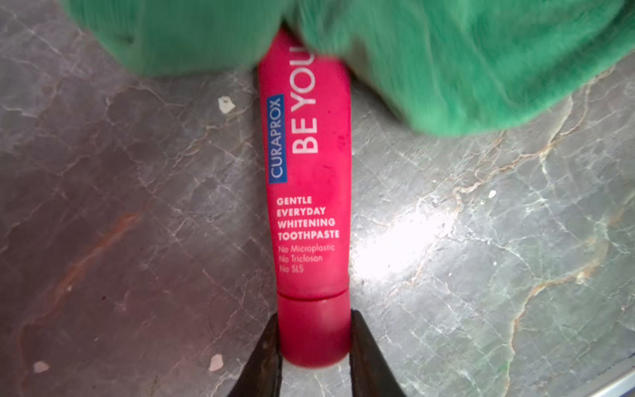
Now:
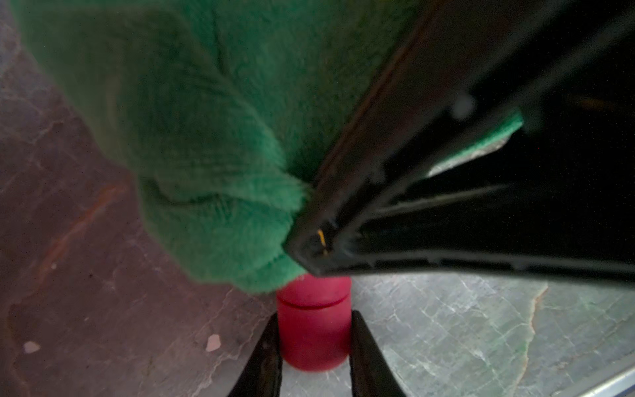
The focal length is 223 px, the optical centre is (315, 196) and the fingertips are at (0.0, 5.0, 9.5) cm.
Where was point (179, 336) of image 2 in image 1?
[184, 356]
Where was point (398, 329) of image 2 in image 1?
[389, 349]
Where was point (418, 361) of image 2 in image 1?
[408, 380]
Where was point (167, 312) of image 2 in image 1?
[174, 333]
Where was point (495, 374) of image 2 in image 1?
[480, 392]
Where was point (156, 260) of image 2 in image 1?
[166, 283]
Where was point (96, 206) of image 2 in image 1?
[114, 232]
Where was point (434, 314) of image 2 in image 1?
[422, 335]
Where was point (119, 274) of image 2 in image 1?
[130, 296]
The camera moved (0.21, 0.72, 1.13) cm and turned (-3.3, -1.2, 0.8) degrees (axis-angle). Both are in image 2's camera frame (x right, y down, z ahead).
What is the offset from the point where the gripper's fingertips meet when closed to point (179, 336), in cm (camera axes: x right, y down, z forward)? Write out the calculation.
Match in image 1: (184, 356)
Lens distortion: small
Corrected for the turn = (184, 356) rotated by (3.3, 1.2, -0.8) degrees = (197, 337)
Shift in x = 197 - 179 = 18 px
Pixels from centre = 197 - 315 = -118 px
Depth = (focal length * move right - pixels from centre * move ahead) / shift = (223 * 0.21 - (-118) * 1.13) / 18 = (46.83 - (-133.34)) / 18 = 180.17 / 18 = 10.0 cm
Right of the camera: about -6.1 cm
Down from the camera: about 5.9 cm
Offset = (right, down, depth) - fingertips = (-6.1, 5.9, 10.0) - (0.0, 5.0, 9.5) = (-6.1, 0.9, 0.5) cm
Between the fingers? no
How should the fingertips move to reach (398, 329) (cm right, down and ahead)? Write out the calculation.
Match in image 1: (389, 349)
Lens distortion: small
Corrected for the turn = (389, 349) rotated by (3.3, 1.2, -0.8) degrees = (393, 331)
Shift in x = 393 - 398 = -5 px, too small to triangulate
Depth by eye: about 10.7 cm
Right of the camera: about 4.0 cm
Down from the camera: about 6.0 cm
Offset = (right, down, depth) - fingertips = (4.0, 6.0, 10.7) - (0.0, 5.0, 9.5) = (4.0, 1.0, 1.2) cm
Between the fingers? maybe
